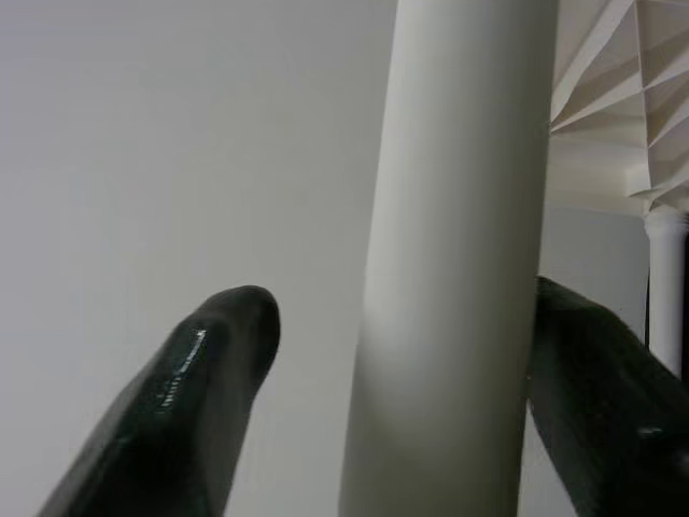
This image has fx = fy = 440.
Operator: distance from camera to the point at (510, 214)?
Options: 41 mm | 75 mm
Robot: 75 mm
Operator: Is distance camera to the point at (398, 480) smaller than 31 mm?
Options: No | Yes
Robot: No
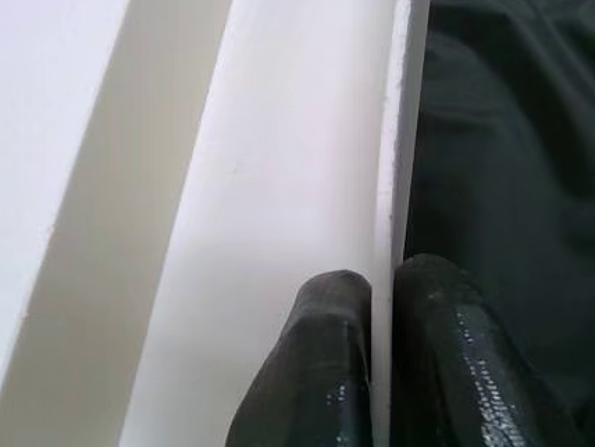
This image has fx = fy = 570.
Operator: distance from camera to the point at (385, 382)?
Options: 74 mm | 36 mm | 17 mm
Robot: 74 mm
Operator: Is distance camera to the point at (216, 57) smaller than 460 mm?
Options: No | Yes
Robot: Yes
